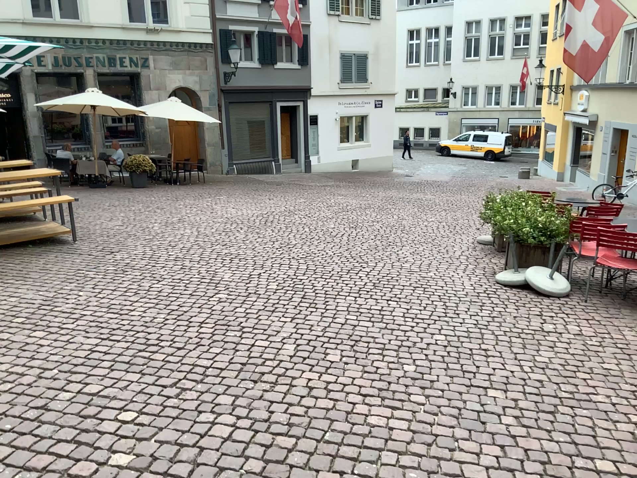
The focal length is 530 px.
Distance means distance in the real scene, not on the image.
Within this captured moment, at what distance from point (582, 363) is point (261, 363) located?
2323 mm

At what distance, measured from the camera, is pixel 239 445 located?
262cm

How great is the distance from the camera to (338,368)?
11.9ft

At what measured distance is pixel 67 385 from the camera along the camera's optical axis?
10.5ft

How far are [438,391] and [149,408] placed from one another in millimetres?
1734

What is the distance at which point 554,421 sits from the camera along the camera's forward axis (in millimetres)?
2994

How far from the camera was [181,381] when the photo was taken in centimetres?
333

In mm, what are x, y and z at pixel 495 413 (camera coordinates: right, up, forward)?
(1048, -1001, 3047)

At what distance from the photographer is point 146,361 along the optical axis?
361 cm

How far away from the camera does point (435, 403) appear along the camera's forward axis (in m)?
3.14

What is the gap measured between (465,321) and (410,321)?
0.49 meters

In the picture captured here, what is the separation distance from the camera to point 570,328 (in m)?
4.59

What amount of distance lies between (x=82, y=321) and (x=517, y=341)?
3.57m

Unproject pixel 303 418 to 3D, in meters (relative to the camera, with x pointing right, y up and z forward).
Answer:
(-0.05, -0.99, 2.92)

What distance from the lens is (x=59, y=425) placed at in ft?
9.00

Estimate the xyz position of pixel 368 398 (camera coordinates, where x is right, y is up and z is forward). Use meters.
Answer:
(0.33, -0.96, 3.19)
